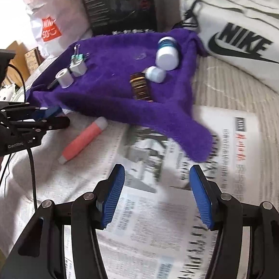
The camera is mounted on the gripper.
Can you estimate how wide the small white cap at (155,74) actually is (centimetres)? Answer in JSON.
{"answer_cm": 3.1}
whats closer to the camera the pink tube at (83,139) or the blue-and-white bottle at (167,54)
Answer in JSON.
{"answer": "pink tube"}
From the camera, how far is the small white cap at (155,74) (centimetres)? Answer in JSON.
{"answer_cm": 21.1}
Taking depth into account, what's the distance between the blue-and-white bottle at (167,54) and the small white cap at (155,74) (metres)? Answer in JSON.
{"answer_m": 0.042}
